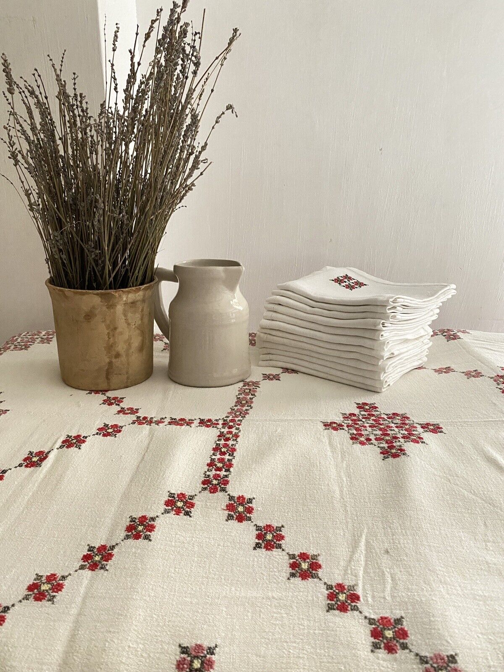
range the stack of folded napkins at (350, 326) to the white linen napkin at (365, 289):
10 centimeters
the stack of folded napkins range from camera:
96 centimeters
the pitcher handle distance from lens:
101 centimeters
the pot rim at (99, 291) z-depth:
91 centimeters
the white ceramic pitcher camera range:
94 centimeters
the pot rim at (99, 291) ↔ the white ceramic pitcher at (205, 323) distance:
12 centimeters
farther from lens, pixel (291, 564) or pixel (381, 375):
pixel (381, 375)
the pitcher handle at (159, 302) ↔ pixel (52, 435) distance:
24 centimeters
